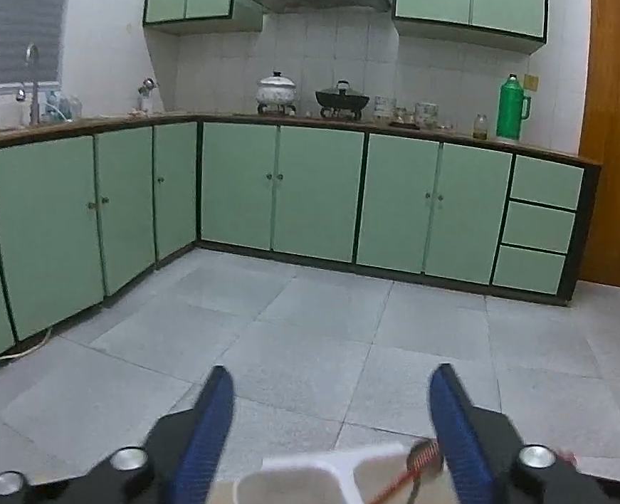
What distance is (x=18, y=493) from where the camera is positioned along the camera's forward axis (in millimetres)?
64

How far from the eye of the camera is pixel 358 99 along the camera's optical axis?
226.4cm

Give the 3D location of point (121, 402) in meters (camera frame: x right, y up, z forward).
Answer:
(-0.585, -0.459, 1.200)

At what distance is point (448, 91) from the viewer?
2378 mm

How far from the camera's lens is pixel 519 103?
73.83 inches

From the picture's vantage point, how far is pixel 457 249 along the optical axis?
2.133m

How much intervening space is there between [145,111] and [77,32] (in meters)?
0.733

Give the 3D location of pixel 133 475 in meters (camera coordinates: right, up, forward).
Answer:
(-0.037, -0.045, 0.076)

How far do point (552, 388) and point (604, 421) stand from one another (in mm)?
254

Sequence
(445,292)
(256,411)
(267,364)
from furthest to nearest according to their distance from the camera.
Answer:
(445,292) → (267,364) → (256,411)

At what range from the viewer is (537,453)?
77mm

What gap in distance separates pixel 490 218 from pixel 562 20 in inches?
54.25

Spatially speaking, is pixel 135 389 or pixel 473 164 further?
pixel 473 164

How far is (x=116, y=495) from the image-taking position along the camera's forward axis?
0.070 metres

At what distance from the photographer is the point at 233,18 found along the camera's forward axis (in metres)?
2.249

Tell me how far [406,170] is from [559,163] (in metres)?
0.774

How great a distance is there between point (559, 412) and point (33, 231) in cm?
194.3

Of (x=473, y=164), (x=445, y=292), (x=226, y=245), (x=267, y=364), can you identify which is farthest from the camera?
(x=226, y=245)

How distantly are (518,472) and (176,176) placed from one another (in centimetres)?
231.8

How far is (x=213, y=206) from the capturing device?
247.4 cm

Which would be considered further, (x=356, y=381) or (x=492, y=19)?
(x=492, y=19)

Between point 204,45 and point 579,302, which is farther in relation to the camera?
point 204,45

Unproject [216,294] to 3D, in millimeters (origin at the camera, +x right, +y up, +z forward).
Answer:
(-435, -194, 1983)
